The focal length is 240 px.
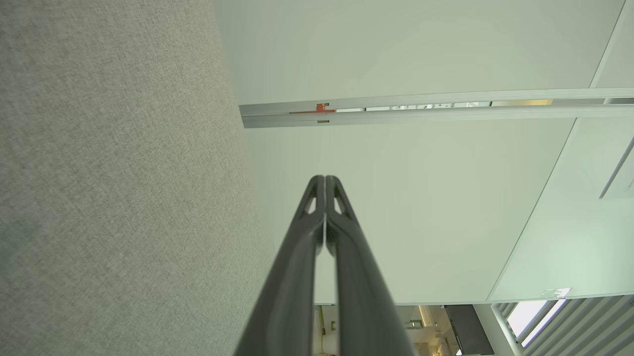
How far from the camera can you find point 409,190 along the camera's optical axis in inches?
31.32

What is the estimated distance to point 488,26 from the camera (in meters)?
0.545

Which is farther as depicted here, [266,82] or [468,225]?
[468,225]

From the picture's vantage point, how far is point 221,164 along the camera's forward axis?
0.282 m

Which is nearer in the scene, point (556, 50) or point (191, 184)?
point (191, 184)

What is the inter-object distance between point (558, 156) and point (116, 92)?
1.021 metres

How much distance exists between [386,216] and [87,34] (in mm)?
857

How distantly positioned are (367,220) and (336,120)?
15.34 inches

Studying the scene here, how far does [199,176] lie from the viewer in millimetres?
238

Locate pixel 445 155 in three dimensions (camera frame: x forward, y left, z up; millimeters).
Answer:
(723, -390, 45)

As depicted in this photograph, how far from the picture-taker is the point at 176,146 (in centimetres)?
20.7

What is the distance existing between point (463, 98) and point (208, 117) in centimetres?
64.3

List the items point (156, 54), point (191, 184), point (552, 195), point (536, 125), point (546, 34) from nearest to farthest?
1. point (156, 54)
2. point (191, 184)
3. point (546, 34)
4. point (536, 125)
5. point (552, 195)

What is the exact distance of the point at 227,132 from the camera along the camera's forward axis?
30.4cm

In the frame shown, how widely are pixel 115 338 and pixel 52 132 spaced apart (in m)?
0.132

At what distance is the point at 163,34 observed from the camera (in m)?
0.195

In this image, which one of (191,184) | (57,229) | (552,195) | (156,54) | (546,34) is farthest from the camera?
(552,195)

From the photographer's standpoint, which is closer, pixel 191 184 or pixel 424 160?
pixel 191 184

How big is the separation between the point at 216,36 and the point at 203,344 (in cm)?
34.0

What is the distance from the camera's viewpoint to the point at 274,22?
23.13 inches

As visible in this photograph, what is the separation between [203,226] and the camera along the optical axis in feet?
0.797

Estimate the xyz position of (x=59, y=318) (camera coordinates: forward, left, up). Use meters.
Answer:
(0.117, 0.135, -0.078)

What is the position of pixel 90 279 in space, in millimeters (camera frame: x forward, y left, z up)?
(134, 131, -64)
